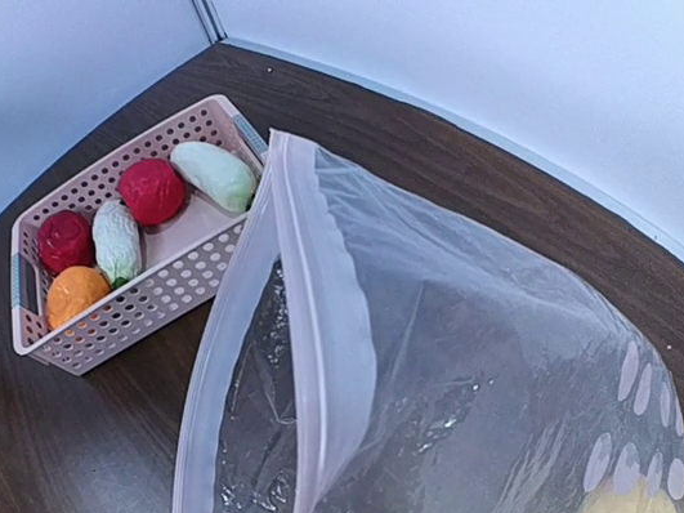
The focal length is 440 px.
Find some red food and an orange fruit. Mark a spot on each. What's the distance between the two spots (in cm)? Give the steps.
Red food: at (153, 190), depth ≈ 43.9 cm
Orange fruit: at (79, 286), depth ≈ 40.0 cm
Gap across the image ≈ 12.2 cm
Depth gap = 43.9 - 40.0 = 3.9 cm
Distance = √(gap across the image² + depth gap²) = √(12.2² + 3.9²) = 12.8 cm
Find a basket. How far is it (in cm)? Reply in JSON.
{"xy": [187, 250], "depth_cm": 34.9}
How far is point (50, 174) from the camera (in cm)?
64.5
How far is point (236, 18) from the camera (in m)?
0.670
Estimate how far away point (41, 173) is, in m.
0.685
